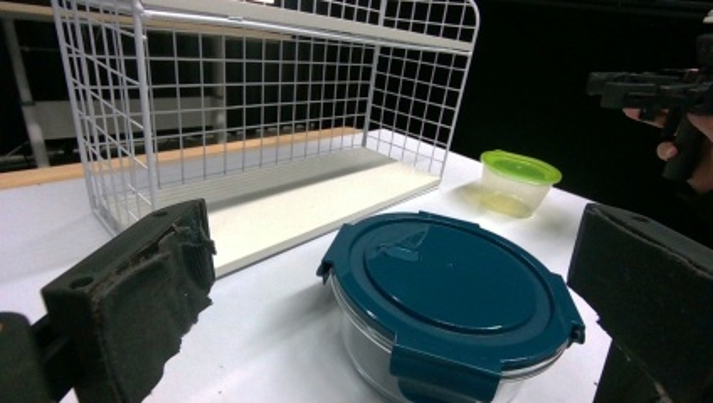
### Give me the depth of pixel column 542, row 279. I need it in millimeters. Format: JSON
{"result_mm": 236}

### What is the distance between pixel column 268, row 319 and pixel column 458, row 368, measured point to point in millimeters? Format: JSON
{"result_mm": 145}

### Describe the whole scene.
A round clear container with a dark teal clip-on lid sits between two black gripper fingers on a white table. Behind it are a white wire rack with pale shelves and, to the right, a smaller clear container with a lime green lid. The background is mostly dark, and part of a hand with a black device shows at the right edge.

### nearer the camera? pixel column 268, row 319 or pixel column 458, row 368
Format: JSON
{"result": "pixel column 458, row 368"}

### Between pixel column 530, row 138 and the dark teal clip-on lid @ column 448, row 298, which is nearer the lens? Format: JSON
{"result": "dark teal clip-on lid @ column 448, row 298"}

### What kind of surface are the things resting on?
A smooth white tabletop

